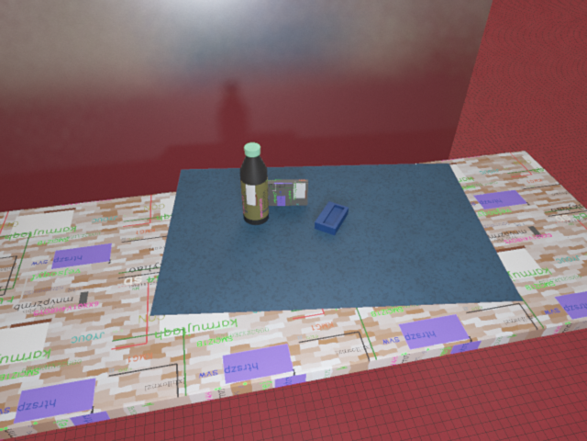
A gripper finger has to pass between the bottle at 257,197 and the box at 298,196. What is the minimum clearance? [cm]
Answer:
1.5
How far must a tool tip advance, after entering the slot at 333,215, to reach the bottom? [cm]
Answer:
0.7
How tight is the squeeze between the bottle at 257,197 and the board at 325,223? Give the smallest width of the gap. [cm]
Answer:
10.3
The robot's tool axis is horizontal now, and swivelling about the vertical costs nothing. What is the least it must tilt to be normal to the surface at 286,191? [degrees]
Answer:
0
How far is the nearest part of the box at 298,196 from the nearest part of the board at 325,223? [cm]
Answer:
4.5
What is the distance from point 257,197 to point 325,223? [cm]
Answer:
15.2
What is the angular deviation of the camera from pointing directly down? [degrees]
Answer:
48
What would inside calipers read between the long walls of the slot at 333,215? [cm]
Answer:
2.4
